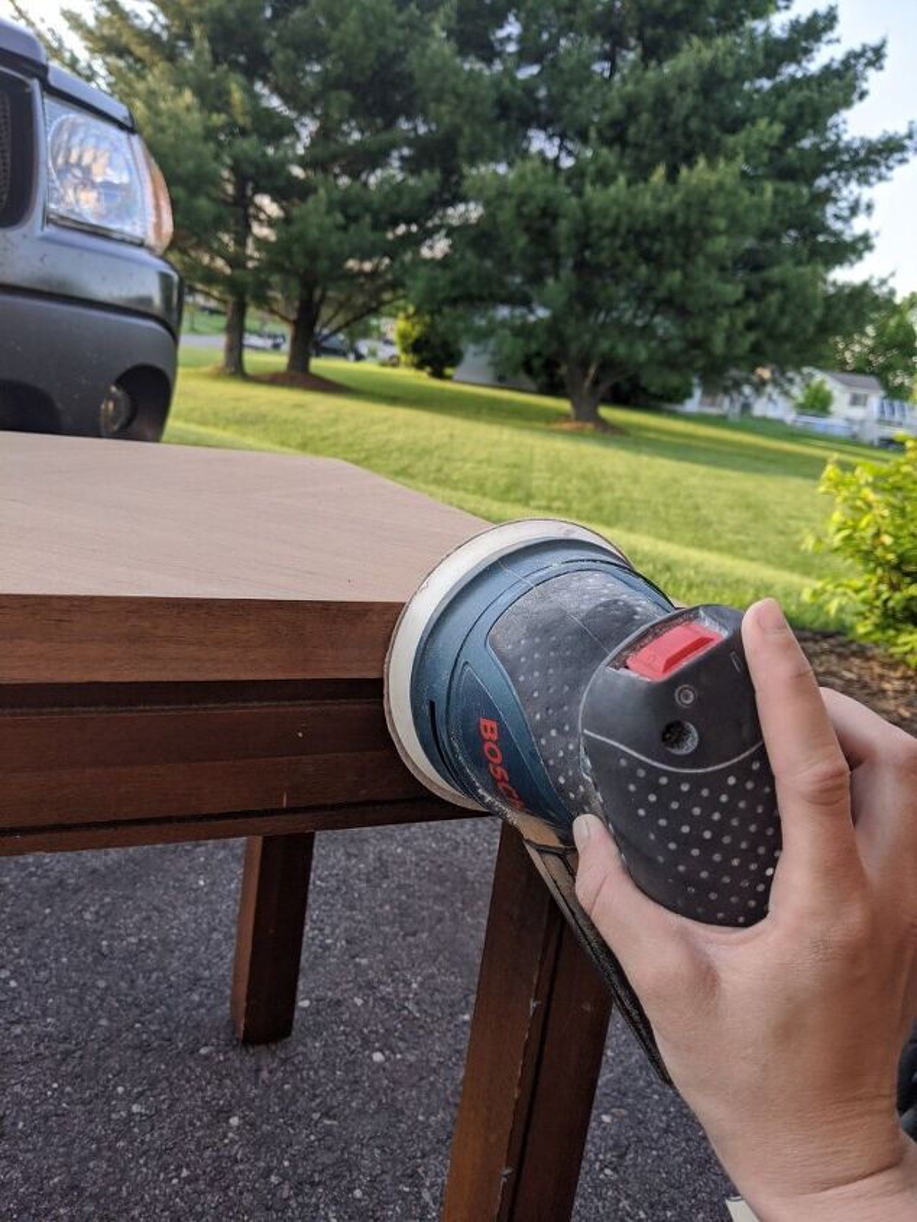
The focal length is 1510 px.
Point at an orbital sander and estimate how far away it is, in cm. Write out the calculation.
Pixel: (589, 723)
Edge pixels: (446, 558), (762, 914)
Apparent span = sqrt((762 - 446)**2 + (914 - 558)**2) = 476 px
Real span ~ 16.0 cm
Depth = focal length * real span / apparent span = 1510 * 16.0 / 476 = 50.8 cm
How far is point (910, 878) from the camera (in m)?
0.467
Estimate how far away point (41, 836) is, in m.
0.537
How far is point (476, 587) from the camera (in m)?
0.547
